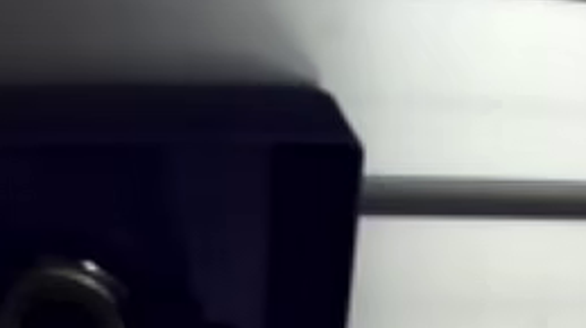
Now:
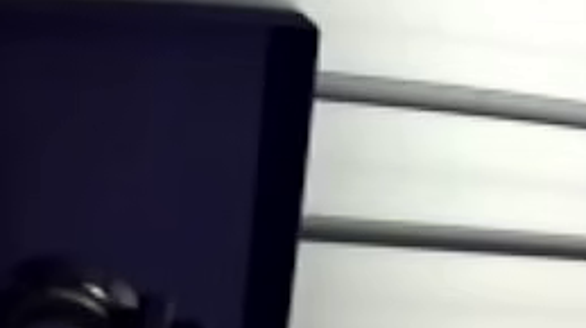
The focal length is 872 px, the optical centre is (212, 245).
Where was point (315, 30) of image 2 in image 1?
[355, 141]
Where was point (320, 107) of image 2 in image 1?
[365, 229]
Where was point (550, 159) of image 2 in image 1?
out of view
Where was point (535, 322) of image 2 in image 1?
out of view
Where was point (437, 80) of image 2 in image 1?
[530, 174]
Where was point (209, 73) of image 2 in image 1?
[181, 193]
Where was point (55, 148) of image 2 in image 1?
out of view
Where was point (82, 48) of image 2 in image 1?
out of view
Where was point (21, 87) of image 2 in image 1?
out of view
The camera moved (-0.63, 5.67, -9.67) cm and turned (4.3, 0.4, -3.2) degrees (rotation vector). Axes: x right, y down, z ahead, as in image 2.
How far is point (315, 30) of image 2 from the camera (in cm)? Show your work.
Match in image 1: (355, 141)
Lens distortion: small
With the camera's turn undone = (355, 141) rotated by (-4.3, -0.4, 3.2) degrees = (352, 215)
Parallax in y = 215 - 30 = 185 px
Pixels from centre = 215 - 245 = -30 px
Depth = (focal length * move down - pixels from centre * move ahead) / parallax = (872 * 5.67 - (-30) * (-9.67)) / 185 = (4944.24 - 290.1) / 185 = 4654.14 / 185 = 25.2 cm
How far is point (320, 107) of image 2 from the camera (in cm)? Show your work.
Match in image 1: (365, 229)
Lens distortion: small
With the camera's turn undone = (365, 229) rotated by (-4.3, -0.4, 3.2) degrees = (358, 303)
Parallax in y = 303 - 107 = 196 px
Pixels from centre = 303 - 245 = 58 px
Depth = (focal length * move down - pixels from centre * move ahead) / parallax = (872 * 5.67 - 58 * (-9.67)) / 196 = (4944.24 - (-560.86)) / 196 = 5505.1 / 196 = 28.1 cm
